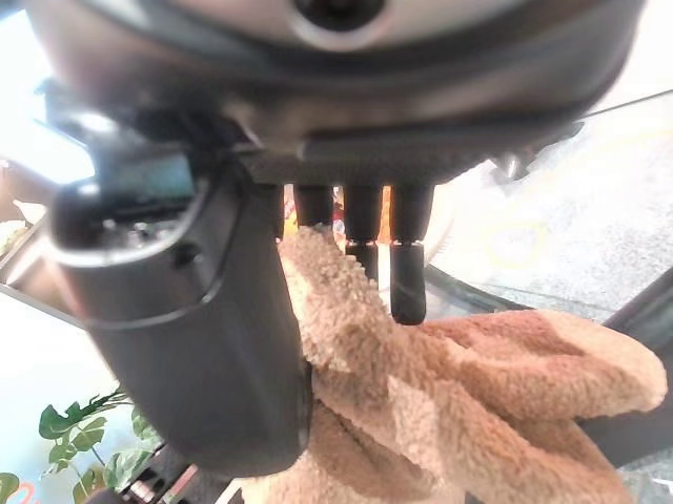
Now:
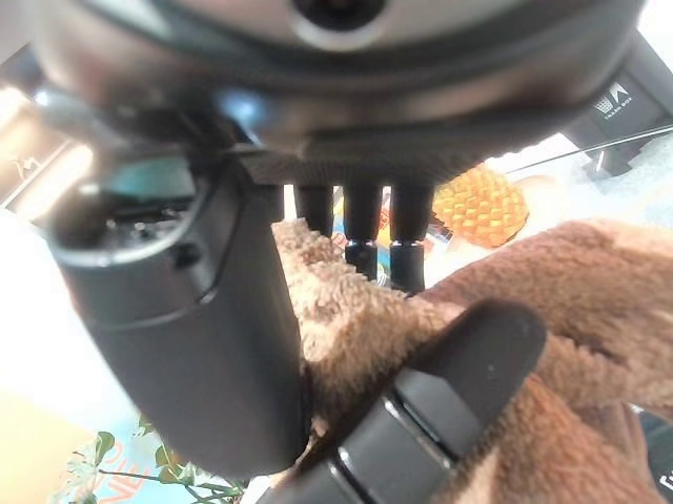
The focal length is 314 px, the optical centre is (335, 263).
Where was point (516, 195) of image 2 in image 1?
hidden
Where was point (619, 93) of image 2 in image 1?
hidden
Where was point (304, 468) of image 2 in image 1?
moved
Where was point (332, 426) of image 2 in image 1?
moved
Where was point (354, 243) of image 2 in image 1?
on the gripper
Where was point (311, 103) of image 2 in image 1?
on the gripper
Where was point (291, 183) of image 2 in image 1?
on the gripper
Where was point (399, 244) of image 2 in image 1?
on the gripper
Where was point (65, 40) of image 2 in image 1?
on the gripper
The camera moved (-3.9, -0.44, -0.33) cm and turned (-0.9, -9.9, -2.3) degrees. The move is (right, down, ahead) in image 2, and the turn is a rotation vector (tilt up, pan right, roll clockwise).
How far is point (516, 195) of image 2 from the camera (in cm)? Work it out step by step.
Same point in image 1: hidden, so can't triangulate
Depth ≈ 36.6 cm
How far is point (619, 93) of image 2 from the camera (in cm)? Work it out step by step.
Same point in image 1: hidden, so can't triangulate
Depth ≈ 61.3 cm
